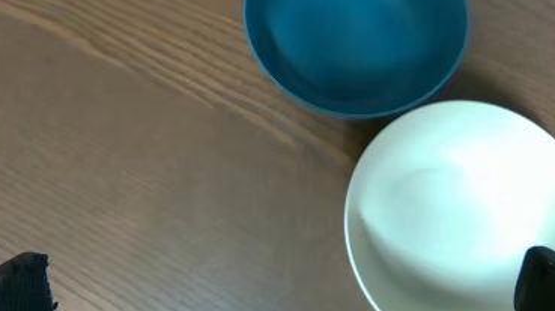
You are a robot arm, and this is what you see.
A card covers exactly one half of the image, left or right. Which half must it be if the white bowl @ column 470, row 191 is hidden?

right

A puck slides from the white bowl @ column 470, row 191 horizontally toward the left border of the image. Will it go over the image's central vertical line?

yes

